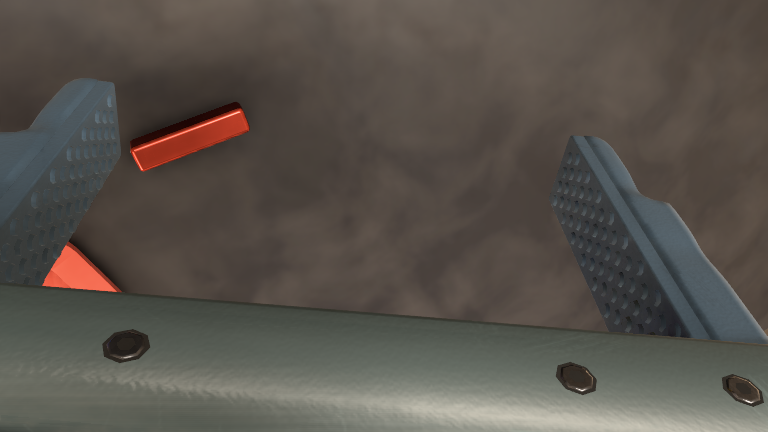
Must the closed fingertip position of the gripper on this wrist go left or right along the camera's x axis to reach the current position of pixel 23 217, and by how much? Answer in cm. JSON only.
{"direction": "left", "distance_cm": 5.2}

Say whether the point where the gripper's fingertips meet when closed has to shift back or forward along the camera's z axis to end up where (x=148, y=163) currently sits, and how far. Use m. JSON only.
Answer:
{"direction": "forward", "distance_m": 0.111}

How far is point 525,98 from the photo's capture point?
1.117 feet

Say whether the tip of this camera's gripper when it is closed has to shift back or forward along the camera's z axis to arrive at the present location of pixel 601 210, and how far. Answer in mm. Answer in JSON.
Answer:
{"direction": "back", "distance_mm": 22}

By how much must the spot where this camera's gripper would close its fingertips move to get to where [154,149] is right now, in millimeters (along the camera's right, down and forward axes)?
(-87, -10, 109)

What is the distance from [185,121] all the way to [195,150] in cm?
1.4

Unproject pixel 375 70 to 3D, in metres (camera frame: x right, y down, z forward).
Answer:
(-0.004, -0.069, 0.303)

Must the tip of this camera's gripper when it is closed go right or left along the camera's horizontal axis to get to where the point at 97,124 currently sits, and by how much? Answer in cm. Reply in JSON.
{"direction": "left", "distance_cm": 5.4}

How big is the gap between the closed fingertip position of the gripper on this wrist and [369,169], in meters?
0.164

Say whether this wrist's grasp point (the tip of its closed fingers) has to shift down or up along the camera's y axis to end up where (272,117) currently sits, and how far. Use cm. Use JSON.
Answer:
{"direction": "up", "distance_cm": 2.7}

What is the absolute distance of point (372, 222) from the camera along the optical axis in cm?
34.1

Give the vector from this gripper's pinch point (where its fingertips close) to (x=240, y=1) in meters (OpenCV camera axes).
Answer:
(-0.050, -0.071, 0.106)

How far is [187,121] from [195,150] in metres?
0.013

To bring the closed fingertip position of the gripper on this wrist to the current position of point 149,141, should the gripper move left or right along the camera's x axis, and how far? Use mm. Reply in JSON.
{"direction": "left", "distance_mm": 89}

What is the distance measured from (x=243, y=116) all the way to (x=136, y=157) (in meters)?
0.048

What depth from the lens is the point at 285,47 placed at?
284 millimetres

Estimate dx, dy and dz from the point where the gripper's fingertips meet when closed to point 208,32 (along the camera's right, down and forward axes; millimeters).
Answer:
(-64, -59, 107)

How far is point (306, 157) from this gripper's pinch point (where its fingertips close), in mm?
151

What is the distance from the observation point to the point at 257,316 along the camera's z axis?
2.97 inches

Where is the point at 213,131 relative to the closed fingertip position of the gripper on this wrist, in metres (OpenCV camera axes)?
(-0.064, -0.018, 0.114)
